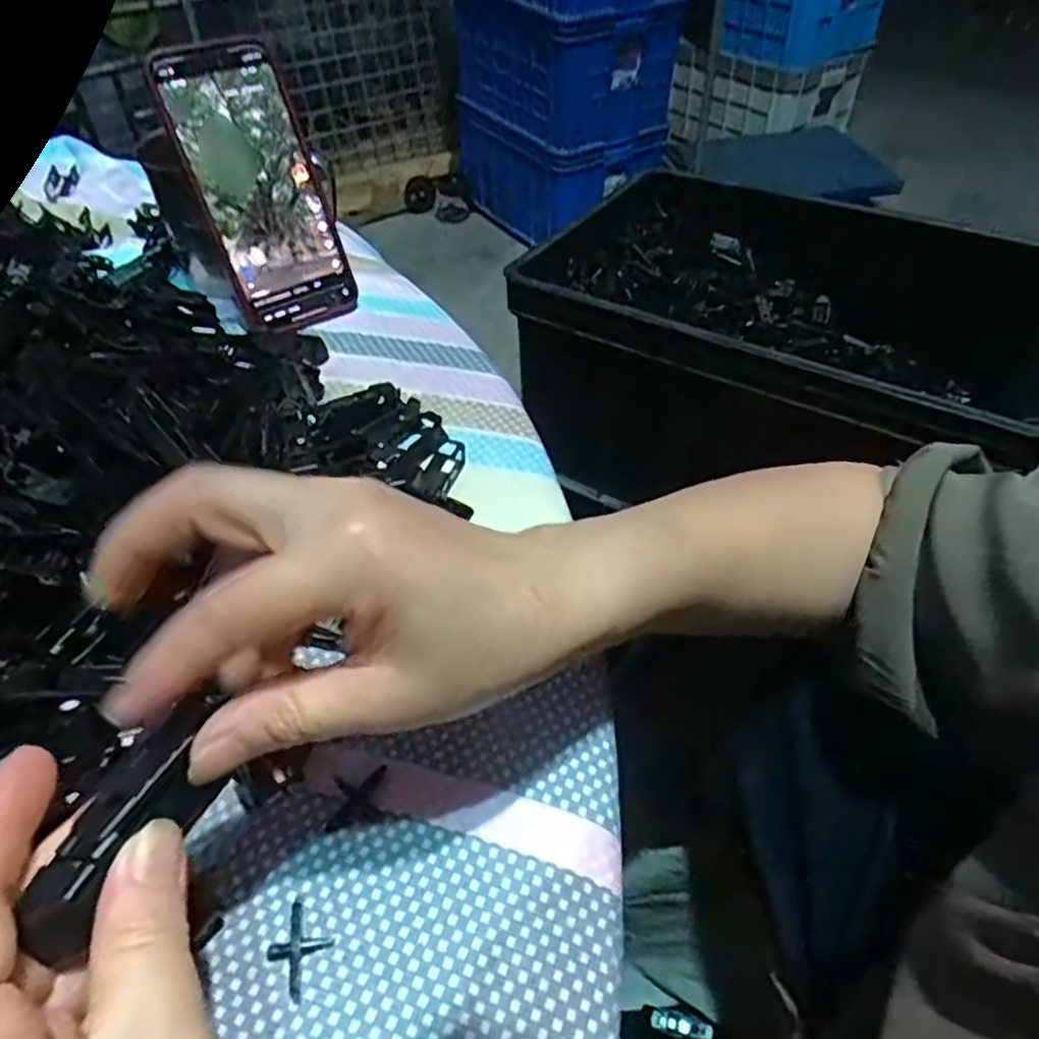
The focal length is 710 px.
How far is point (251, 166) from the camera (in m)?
0.431
